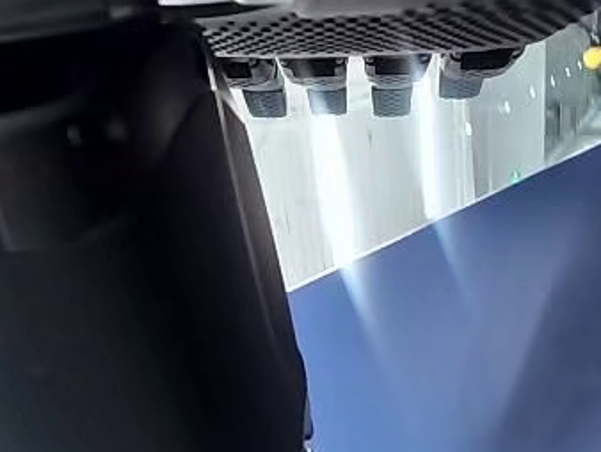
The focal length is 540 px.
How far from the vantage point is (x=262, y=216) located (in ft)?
0.273

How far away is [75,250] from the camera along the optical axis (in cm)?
5.1

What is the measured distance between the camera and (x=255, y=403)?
0.070 metres

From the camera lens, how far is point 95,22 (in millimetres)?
52

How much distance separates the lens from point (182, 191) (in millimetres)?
58

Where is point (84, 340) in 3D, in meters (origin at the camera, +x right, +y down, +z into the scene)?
(-0.021, 0.011, 0.054)

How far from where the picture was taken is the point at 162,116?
0.184 ft

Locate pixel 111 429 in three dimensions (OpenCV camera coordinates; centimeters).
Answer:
(-1.9, 2.1, 5.9)

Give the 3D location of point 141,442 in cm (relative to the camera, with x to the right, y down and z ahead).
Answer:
(-1.7, 2.3, 6.0)

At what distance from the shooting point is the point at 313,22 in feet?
0.243

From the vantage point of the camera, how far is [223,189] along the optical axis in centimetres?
6.5

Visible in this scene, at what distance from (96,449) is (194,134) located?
0.035 m

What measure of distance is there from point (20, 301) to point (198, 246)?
17 millimetres

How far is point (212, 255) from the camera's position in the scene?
0.204 feet
